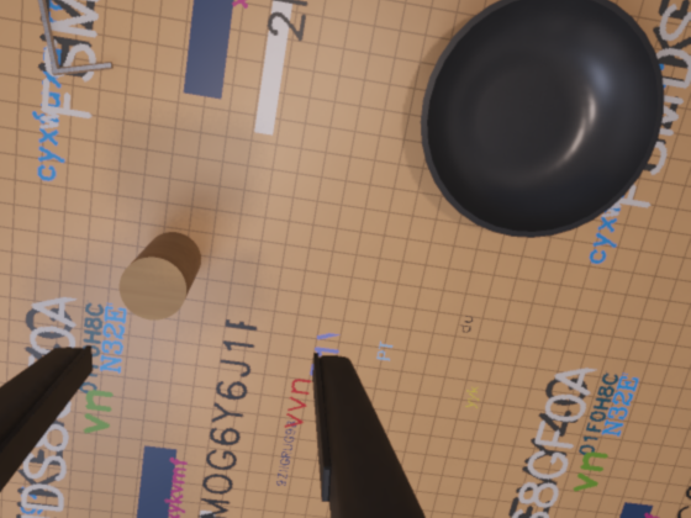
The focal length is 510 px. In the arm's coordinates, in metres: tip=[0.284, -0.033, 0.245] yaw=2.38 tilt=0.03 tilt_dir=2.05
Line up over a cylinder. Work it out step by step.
Cylinder: at (161, 276)
Where the gripper would land: (248, 207)
Offset right in the picture ≈ -0.035 m
Offset up in the picture ≈ -0.023 m
Picture right, in the arm's axes = (cos(yaw), sin(yaw)) = (cos(2.38), sin(2.38)) = (-0.724, 0.690)
Picture up, in the arm's axes = (-sin(yaw), cos(yaw)) = (-0.690, -0.724)
Move = offset right · picture right + offset up · picture up = -0.035 · (-0.724, 0.690) + (-0.023) · (-0.690, -0.724) = (0.041, -0.007) m
Target = tip + move = (0.284, -0.033) + (0.041, -0.007) = (0.325, -0.040) m
Distance to move = √(0.041² + (-0.007)²) = 0.042 m
Lined up before moving (within 0.02 m)? 0.042 ≥ 0.02, so no
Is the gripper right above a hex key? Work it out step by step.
Hex key: at (46, 17)
Where the gripper would land: (248, 207)
Offset right in the picture ≈ -0.094 m
Offset up in the picture ≈ 0.086 m
Picture right, in the arm's axes = (cos(yaw), sin(yaw)) = (cos(2.38), sin(2.38)) = (-0.724, 0.690)
Picture up, in the arm's axes = (-sin(yaw), cos(yaw)) = (-0.690, -0.724)
Move = offset right · picture right + offset up · picture up = -0.094 · (-0.724, 0.690) + 0.086 · (-0.690, -0.724) = (0.009, -0.127) m
Target = tip + move = (0.284, -0.033) + (0.009, -0.127) = (0.293, -0.160) m
Distance to move = √(0.009² + (-0.127)²) = 0.127 m
Lined up (within 0.02 m)? 0.127 ≥ 0.02, so no
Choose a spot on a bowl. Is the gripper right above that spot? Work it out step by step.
Bowl: at (542, 111)
Where the gripper would land: (248, 207)
Offset right in the picture ≈ 0.143 m
Offset up in the picture ≈ 0.052 m
Picture right, in the arm's axes = (cos(yaw), sin(yaw)) = (cos(2.38), sin(2.38)) = (-0.724, 0.690)
Picture up, in the arm's axes = (-sin(yaw), cos(yaw)) = (-0.690, -0.724)
Move = offset right · picture right + offset up · picture up = 0.143 · (-0.724, 0.690) + 0.052 · (-0.690, -0.724) = (-0.139, 0.061) m
Target = tip + move = (0.284, -0.033) + (-0.139, 0.061) = (0.145, 0.028) m
Distance to move = √((-0.139)² + 0.061²) = 0.152 m
Lined up (within 0.02 m)? 0.152 ≥ 0.02, so no
